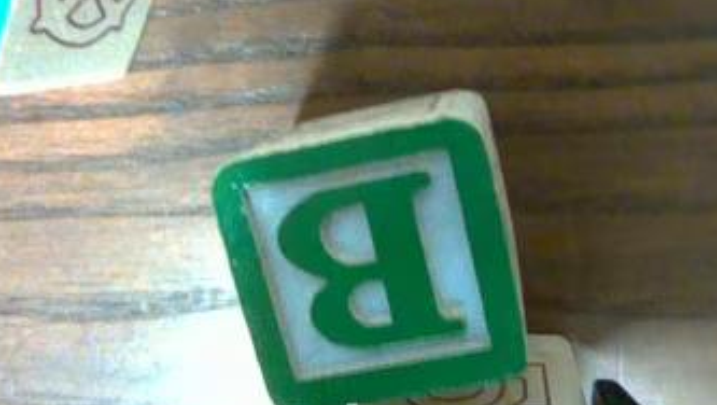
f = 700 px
- the surface at column 664, row 339 distance from the surface at column 464, row 296: 0.047 metres
- measured depth of the surface at column 530, row 63: 0.097 metres
- the surface at column 464, row 296 z distance from camera: 0.074 metres
- measured depth of the surface at column 578, row 220: 0.101 metres
- lens-to-surface at column 664, row 339 distance: 0.103 metres
- estimated depth of the surface at column 681, row 166: 0.097 metres
